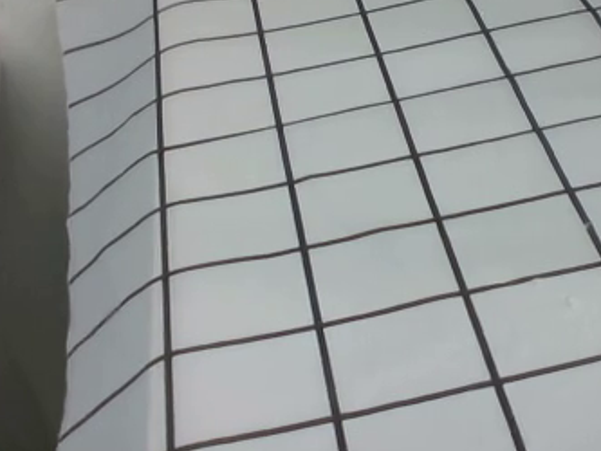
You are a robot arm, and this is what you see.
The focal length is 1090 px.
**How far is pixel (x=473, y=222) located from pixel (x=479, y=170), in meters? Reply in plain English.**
Taking depth into account, pixel (x=473, y=222) and pixel (x=479, y=170) are 0.030 meters apart.

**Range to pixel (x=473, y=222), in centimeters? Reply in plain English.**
The camera sees pixel (x=473, y=222) at a depth of 37.3 centimeters.

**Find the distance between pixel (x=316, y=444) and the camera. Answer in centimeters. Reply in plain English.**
In camera coordinates, pixel (x=316, y=444) has a depth of 30.7 centimeters.

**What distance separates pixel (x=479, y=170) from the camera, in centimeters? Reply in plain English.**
The depth of pixel (x=479, y=170) is 39.6 centimeters.

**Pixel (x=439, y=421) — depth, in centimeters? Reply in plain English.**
Pixel (x=439, y=421) lies at roughly 30.7 centimeters from the camera.

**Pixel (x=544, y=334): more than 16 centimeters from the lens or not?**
Yes.

